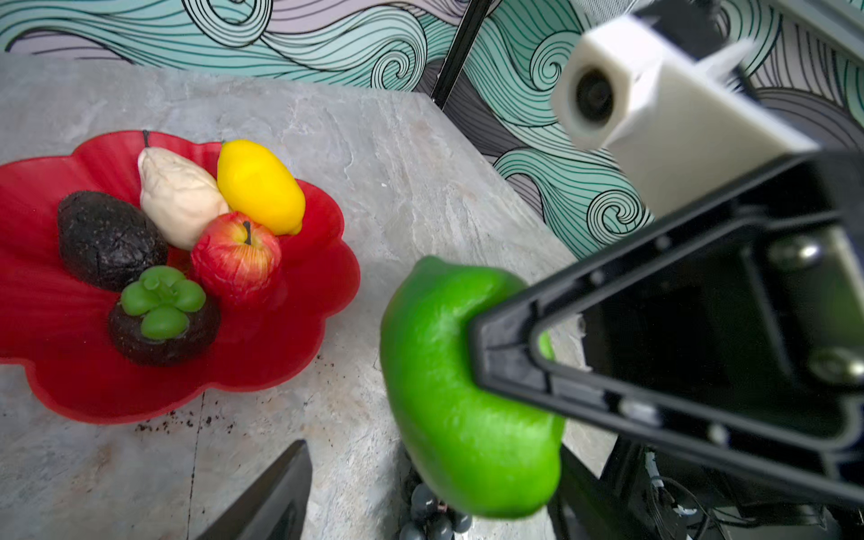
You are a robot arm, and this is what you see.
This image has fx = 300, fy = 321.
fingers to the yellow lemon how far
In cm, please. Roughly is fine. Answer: 25 cm
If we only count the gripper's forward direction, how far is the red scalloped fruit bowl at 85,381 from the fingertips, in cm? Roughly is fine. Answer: 8 cm
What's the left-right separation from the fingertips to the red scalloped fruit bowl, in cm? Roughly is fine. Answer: left: 20 cm
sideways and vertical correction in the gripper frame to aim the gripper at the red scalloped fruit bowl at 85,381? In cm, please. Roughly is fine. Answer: left: 20 cm; down: 4 cm
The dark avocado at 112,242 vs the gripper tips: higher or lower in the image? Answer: higher
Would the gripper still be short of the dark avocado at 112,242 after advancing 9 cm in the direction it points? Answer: yep
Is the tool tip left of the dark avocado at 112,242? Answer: nope
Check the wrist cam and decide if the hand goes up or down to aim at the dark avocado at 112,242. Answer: up
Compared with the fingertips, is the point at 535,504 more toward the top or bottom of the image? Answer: bottom
